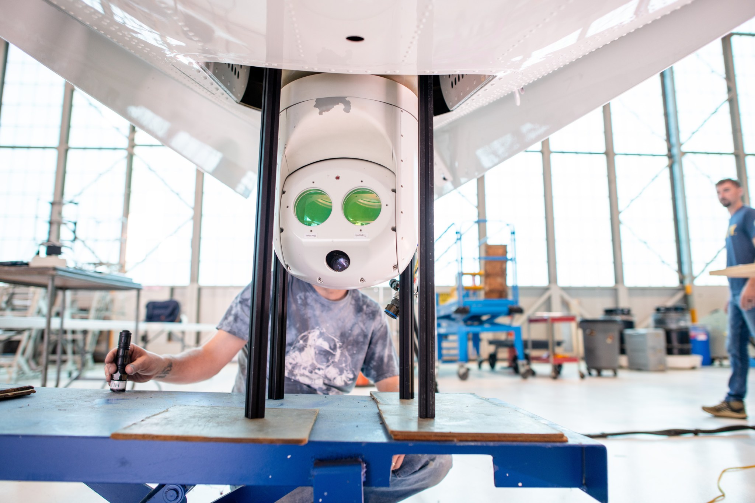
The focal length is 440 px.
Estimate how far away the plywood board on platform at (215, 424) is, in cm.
70.8
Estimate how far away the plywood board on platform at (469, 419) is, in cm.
76.1
